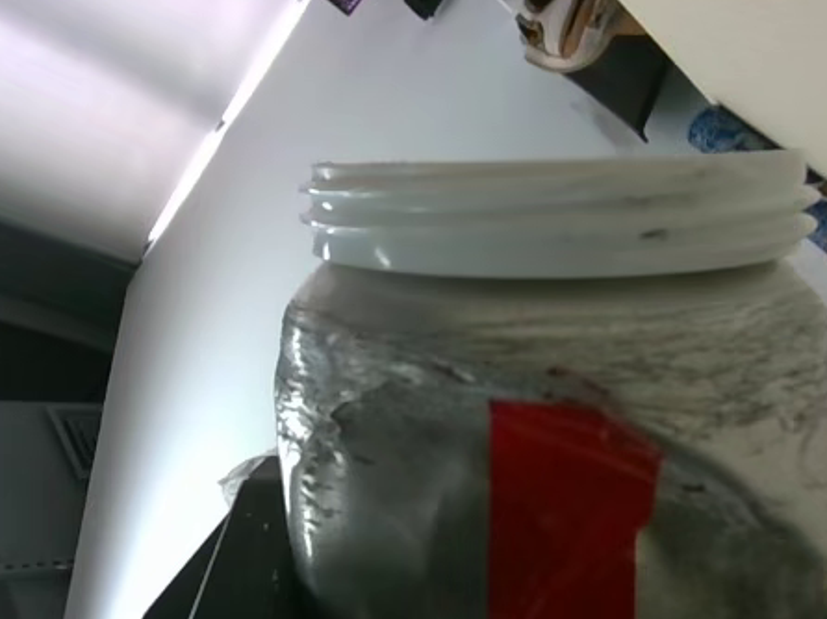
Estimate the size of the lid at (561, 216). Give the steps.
Real size: about 4.2 cm
Opposite edges: (310, 224), (801, 210)
Size in pixels = sqrt((801 - 310)^2 + (224 - 210)^2) = 491 px
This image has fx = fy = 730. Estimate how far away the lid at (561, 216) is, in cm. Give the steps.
Distance from the camera = focal length * real size / size in pixels = 730 * 4.2 / 491 = 6.2 cm
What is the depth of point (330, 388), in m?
0.06
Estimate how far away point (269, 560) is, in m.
0.07
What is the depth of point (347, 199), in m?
0.06
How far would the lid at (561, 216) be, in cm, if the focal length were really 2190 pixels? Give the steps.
Distance from the camera = focal length * real size / size in pixels = 2190 * 4.2 / 491 = 18.7 cm
